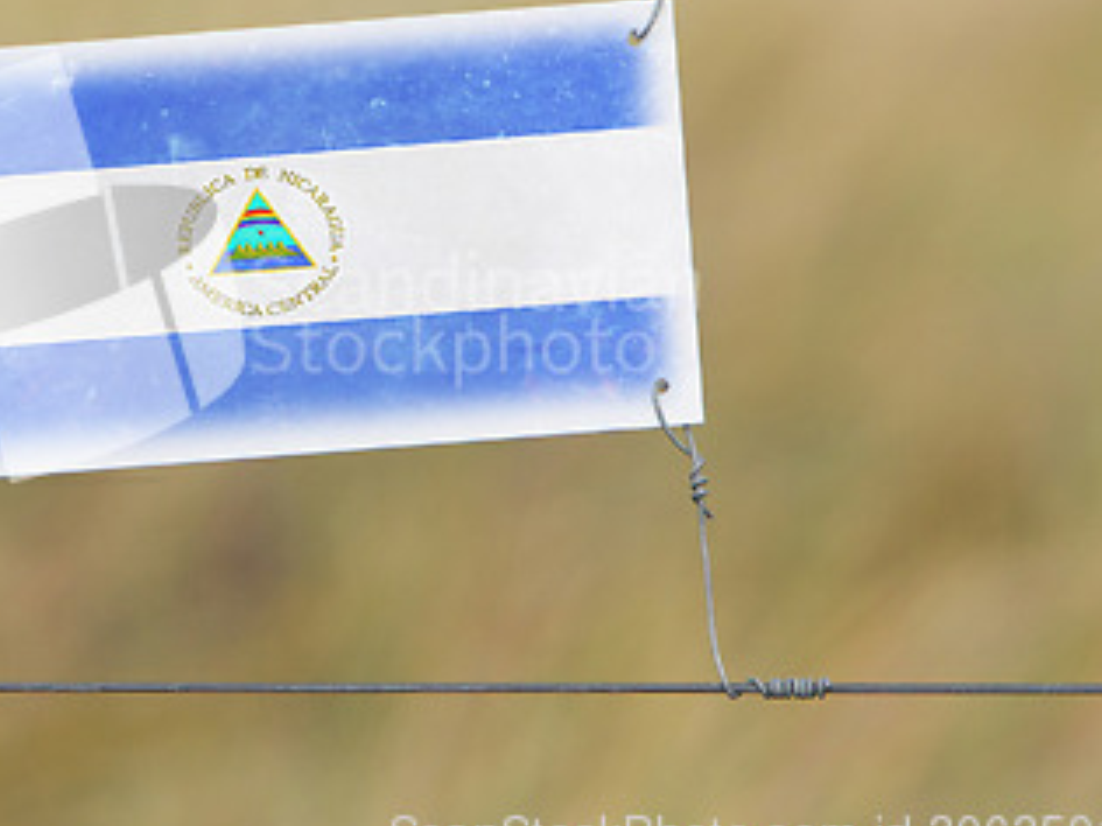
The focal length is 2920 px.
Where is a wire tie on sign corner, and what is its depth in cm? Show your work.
Pixel: (708, 572)
Edge pixels: (655, 383), (767, 698)
Span in pixels = √((767 - 655)² + (698 - 383)²) = 334 px
True span ≈ 10.0 cm
Depth = focal length · true span / span in pixels = 2920 · 10.0 / 334 = 87.4 cm
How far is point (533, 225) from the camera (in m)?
0.883
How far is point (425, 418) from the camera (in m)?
0.879
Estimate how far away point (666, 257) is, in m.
0.881
